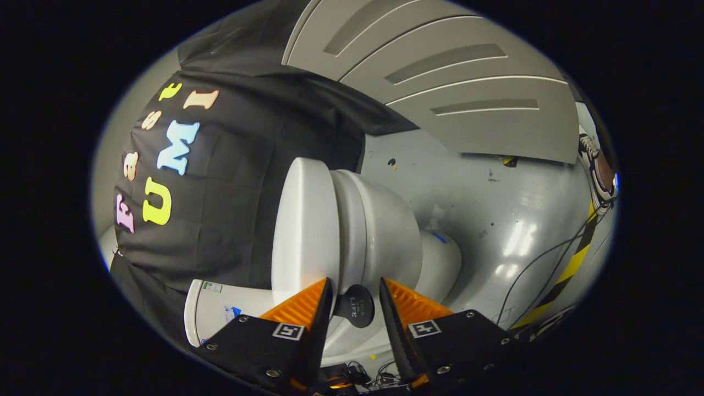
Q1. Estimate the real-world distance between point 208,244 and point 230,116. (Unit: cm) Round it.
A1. roughly 87 cm

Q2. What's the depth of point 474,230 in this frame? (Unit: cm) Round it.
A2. roughly 40 cm

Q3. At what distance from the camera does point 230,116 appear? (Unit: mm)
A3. roughly 718 mm

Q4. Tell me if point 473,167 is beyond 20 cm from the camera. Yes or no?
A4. yes

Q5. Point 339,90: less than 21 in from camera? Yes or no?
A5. no

